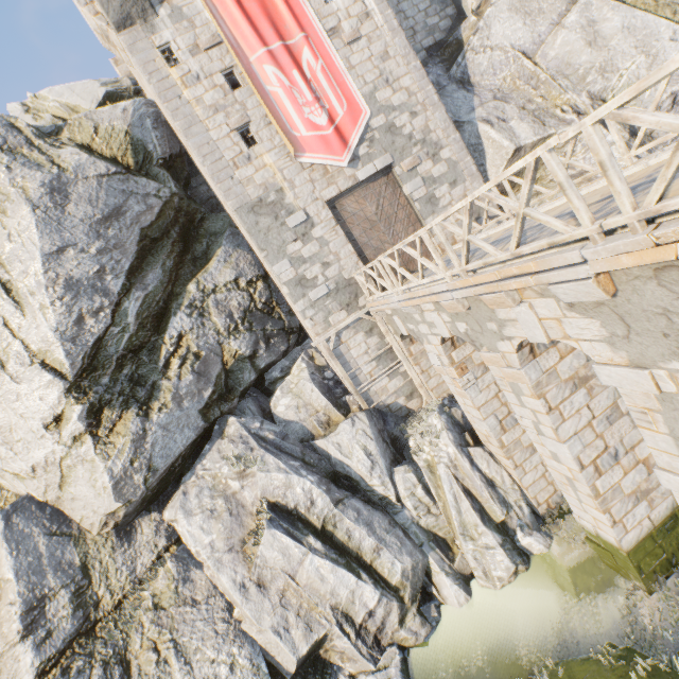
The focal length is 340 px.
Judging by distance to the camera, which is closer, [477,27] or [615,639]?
[615,639]

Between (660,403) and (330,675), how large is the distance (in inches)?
437

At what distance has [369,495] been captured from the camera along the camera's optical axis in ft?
37.7

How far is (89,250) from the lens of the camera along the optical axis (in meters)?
11.1

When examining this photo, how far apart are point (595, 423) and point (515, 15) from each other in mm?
16847

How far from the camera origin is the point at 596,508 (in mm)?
7297

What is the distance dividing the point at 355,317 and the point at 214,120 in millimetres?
8322

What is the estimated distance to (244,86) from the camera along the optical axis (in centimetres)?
1174

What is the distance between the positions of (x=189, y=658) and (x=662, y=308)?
13.4 metres

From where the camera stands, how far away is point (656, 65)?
1206 cm

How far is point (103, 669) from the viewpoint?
9336mm

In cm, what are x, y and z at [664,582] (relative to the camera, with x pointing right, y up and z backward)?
(713, -534, -745)

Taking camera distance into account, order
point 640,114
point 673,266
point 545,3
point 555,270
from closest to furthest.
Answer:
point 640,114 < point 673,266 < point 555,270 < point 545,3

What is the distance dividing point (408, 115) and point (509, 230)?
7.30m

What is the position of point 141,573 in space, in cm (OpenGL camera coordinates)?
(-628, -743, -1078)

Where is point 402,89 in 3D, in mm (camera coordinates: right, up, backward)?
(2381, 9423, -12805)

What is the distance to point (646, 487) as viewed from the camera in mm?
7379

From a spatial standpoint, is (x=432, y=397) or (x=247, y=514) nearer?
(x=247, y=514)

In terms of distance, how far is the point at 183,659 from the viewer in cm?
955

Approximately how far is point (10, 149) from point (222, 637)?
56.1 ft

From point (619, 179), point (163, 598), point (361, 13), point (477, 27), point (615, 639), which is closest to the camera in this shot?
point (619, 179)

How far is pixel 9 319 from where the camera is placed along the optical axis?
35.1 ft

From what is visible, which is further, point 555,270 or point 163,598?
point 163,598
